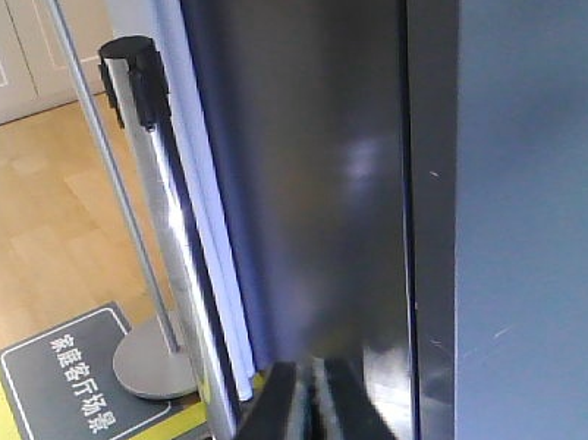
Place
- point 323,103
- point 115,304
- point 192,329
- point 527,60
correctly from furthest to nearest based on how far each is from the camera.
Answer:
1. point 115,304
2. point 192,329
3. point 323,103
4. point 527,60

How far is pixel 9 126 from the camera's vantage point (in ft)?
8.923

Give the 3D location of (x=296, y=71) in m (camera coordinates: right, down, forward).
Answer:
(0.003, -0.170, 0.832)

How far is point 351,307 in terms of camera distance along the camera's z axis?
0.956 metres

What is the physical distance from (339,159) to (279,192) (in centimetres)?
21.8

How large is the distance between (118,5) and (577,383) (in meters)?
0.809

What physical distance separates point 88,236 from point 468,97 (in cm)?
165.2

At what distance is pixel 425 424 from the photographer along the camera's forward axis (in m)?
0.891

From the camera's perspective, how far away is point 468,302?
0.745m

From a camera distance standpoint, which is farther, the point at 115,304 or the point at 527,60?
the point at 115,304

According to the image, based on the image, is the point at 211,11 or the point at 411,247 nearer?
the point at 411,247

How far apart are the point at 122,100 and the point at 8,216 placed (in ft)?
5.067

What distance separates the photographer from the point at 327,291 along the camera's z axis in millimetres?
1011

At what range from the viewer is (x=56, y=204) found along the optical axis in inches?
88.55

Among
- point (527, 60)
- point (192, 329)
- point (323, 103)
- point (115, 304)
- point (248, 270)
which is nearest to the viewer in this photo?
point (527, 60)

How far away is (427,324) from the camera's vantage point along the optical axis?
31.08 inches

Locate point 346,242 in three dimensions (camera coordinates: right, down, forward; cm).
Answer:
(6.5, 2.9, 89.3)

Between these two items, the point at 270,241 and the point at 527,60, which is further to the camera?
the point at 270,241

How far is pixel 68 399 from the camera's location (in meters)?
1.581

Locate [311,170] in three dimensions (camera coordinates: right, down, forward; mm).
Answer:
(21, -61, 900)

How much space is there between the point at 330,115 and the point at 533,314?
1.034 ft

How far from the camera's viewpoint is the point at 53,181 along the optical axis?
2360 millimetres

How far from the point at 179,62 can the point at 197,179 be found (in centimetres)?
20.4
